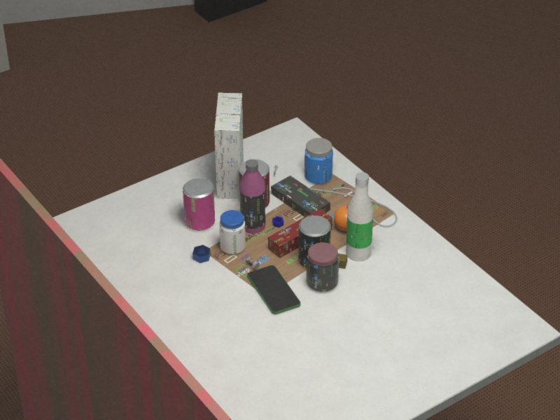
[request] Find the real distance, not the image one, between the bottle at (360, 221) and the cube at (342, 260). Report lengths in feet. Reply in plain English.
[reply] Approximately 0.4 feet.
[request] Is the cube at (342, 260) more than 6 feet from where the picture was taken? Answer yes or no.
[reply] Yes.
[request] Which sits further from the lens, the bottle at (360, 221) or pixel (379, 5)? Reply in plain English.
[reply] That would be pixel (379, 5).
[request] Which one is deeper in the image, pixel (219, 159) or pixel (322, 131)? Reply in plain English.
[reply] Looks like pixel (322, 131).
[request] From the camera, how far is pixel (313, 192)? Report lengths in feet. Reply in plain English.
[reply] 10.8 feet, roughly.
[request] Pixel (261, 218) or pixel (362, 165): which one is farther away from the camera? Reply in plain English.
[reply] Pixel (362, 165) is further.
